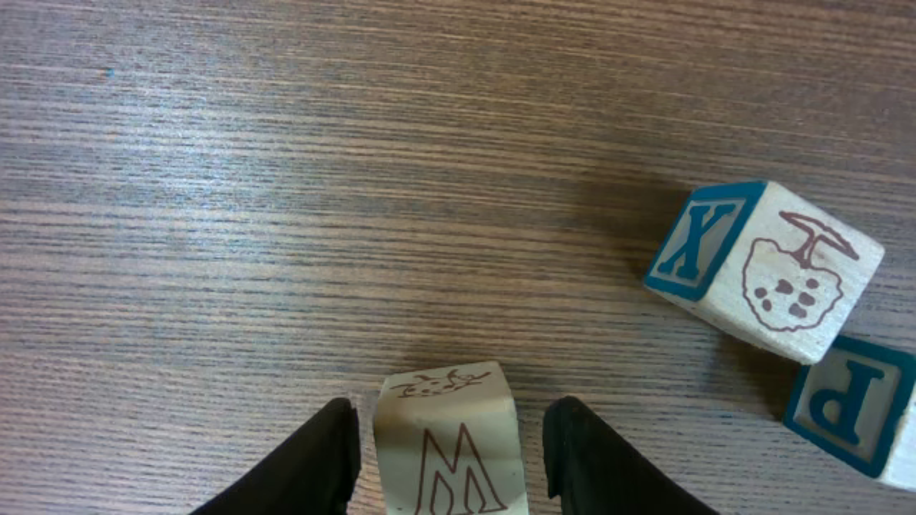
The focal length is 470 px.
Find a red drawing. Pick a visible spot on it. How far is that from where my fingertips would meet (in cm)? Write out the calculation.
Where the fingertips would meet: at (454, 423), depth ≈ 9.5 cm
Red drawing: at (793, 299), depth ≈ 9.8 cm
Ahead = object depth - fingertip depth = 9.8 - 9.5 = 0.3 cm
Right of the fingertips ≈ 7.2 cm
Down from the fingertips ≈ -2.5 cm
Straight-line distance = √(ahead² + right² + down²) = √(0.3² + 7.2² + (-2.5)²) = 7.6 cm
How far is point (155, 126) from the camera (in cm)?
12.0
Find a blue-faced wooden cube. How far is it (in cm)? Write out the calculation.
Position in the image: (850, 412)
Opposite edges: (847, 463), (878, 347)
Span in pixels = √((878 - 847)² + (463 - 347)²) = 120 px
Actual span ≈ 2.9 cm
Depth = focal length × actual span / span in pixels = 470 × 2.9 / 120 = 11.4 cm
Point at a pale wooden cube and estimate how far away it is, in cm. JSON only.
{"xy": [765, 265], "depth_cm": 9.7}
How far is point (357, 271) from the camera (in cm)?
12.5
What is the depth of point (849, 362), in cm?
11.5
